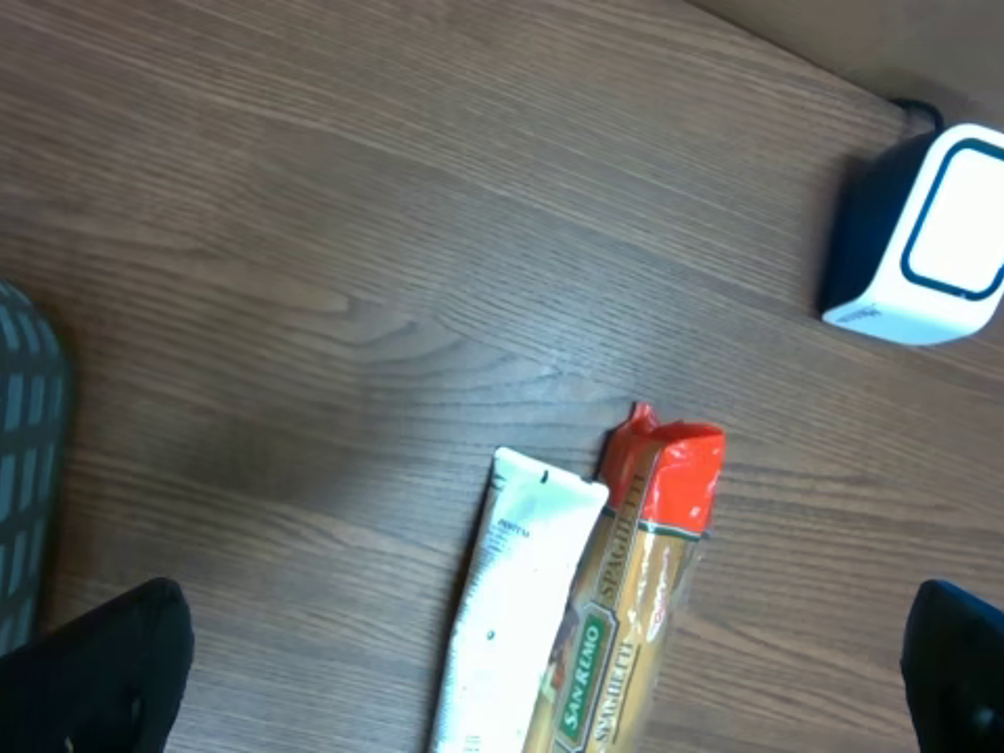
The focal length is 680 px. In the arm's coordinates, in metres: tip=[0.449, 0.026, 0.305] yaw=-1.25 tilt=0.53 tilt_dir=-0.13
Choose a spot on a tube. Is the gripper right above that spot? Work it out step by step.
Tube: pixel (544, 505)
Where the gripper would land: (402, 445)
Gap right in the picture ~ 0.079 m
Gap up in the picture ~ -0.032 m
Picture right, in the arm's axes = (cos(yaw), sin(yaw)) = (cos(-1.25), sin(-1.25)) = (0.315, -0.949)
Picture up, in the arm's axes = (-sin(yaw), cos(yaw)) = (0.949, 0.315)
Move = gap right * picture right + gap up * picture up = 0.079 * (0.315, -0.949) + (-0.032) * (0.949, 0.315) = (-0.005, -0.085) m
New position = tip + move = (0.449, 0.026) + (-0.005, -0.085) = (0.444, -0.059) m
Length of the move = sqrt((-0.005)**2 + (-0.085)**2) = 0.085 m
Lined up (within 0.02 m)? 0.085 >= 0.02, so no
